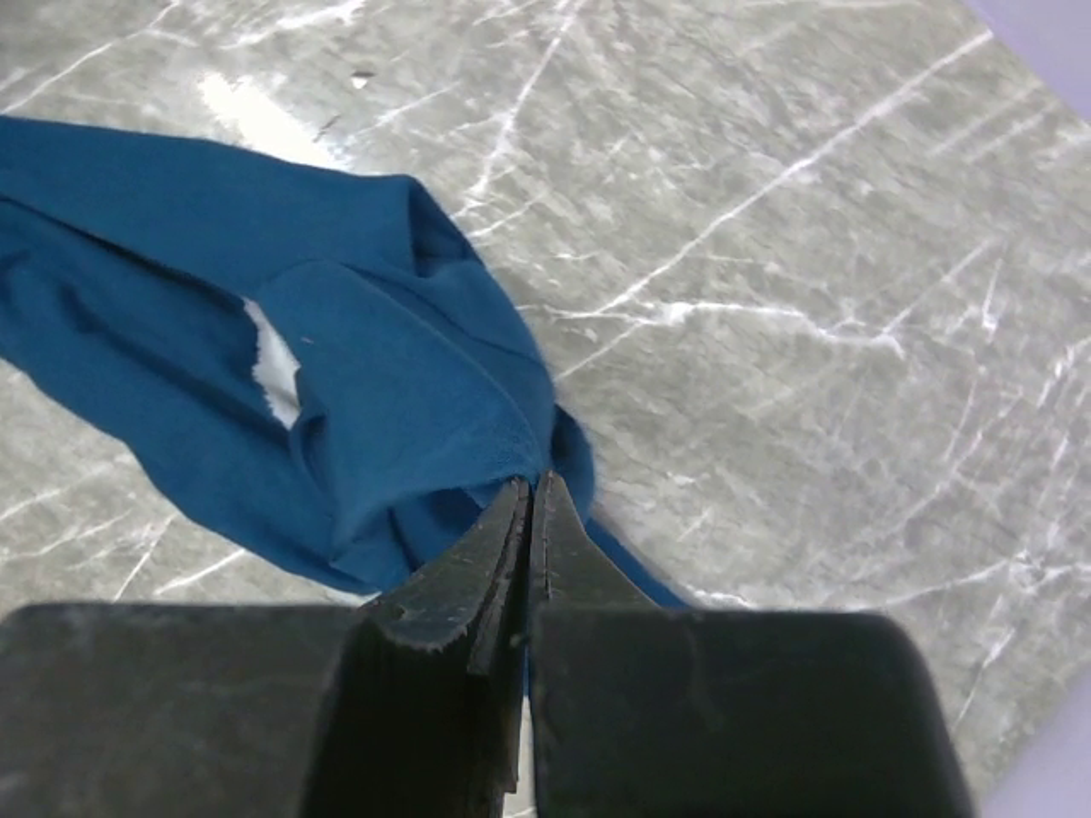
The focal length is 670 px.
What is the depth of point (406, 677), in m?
0.04
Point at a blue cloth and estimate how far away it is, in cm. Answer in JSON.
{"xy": [138, 239], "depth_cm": 35.2}
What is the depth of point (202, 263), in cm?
34.7
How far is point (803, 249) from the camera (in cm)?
41.9
